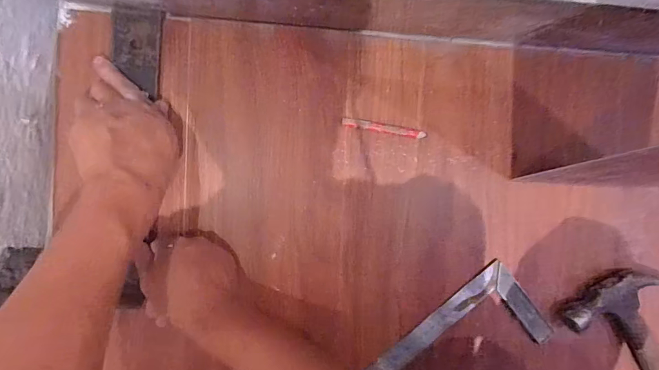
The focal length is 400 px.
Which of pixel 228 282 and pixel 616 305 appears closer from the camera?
pixel 228 282

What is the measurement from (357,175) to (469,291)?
0.204 meters

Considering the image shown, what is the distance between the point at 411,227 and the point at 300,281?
0.150 m

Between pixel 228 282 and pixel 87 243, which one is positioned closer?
pixel 87 243

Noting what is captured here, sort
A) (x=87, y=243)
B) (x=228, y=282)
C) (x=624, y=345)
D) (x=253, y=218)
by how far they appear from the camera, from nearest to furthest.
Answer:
(x=87, y=243) → (x=228, y=282) → (x=253, y=218) → (x=624, y=345)

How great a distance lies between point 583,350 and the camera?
0.500 meters

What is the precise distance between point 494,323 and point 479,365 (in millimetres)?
57

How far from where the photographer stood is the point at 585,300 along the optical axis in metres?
0.494

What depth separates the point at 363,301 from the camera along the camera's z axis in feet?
1.584

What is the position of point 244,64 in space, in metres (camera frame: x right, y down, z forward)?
(-0.098, -0.139, 0.455)

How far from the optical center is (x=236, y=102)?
0.457m

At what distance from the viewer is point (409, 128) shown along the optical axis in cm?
47.5

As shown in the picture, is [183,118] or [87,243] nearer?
[87,243]

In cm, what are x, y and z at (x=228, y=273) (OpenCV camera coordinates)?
(-10.9, 9.6, 42.7)

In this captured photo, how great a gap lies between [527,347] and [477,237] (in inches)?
6.05

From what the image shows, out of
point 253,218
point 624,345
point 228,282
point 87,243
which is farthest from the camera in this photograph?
point 624,345

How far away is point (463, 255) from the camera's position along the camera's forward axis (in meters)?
0.494

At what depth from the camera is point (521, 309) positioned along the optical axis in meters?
0.499

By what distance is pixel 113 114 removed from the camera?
0.366 m

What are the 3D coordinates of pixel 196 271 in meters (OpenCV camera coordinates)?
(-0.133, 0.086, 0.397)

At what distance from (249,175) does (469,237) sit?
28.2 cm

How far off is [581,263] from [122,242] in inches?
21.29

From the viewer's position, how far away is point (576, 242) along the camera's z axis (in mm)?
513
